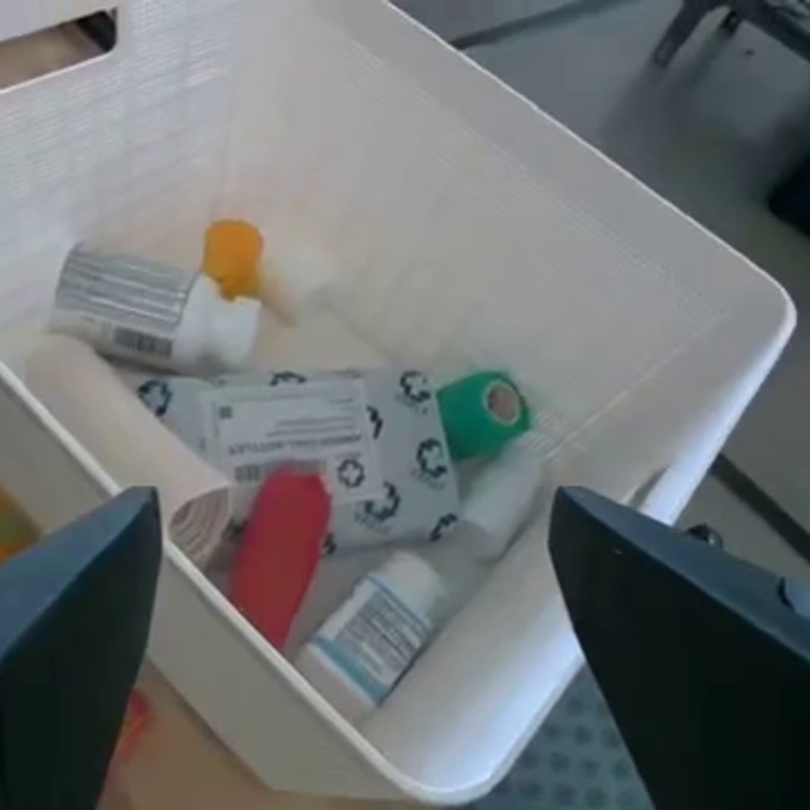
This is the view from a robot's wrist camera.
A person stands opposite the camera, facing it. Is 'reach left from the white pill bottle seen at (131,302)' the right advice for getting the grey patterned packet seen at (309,439)?
(1) yes (2) no
Answer: 1
Which direction word would mislead someone about where the red tube is relative to the white pill bottle seen at (131,302), left or right?
(1) left (2) right
Answer: 1
If the green roll rolls and bumps the grey patterned packet seen at (309,439), does the grey patterned packet seen at (309,439) get pushed left or right as the camera sees it?
(1) left (2) right
Answer: 1
From the camera's view, which of left or right makes the statement 'the green roll lies to the ___ of the red tube' untrue?
(1) left (2) right
Answer: 1
